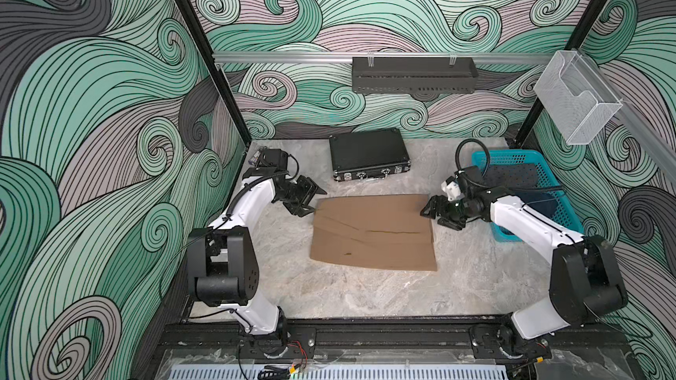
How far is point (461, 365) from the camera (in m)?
0.722
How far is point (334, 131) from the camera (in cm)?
123.9
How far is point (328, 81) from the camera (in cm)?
106.4
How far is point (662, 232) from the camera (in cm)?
67.1
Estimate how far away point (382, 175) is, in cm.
108.7
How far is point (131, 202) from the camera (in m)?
0.682
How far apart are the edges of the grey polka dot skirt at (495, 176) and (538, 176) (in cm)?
14.9
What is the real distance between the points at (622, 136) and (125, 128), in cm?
125.6
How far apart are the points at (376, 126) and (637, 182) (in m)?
0.850
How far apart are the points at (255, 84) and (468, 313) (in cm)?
104.4
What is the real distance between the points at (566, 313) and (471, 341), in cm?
36.5
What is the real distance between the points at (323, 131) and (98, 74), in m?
0.739
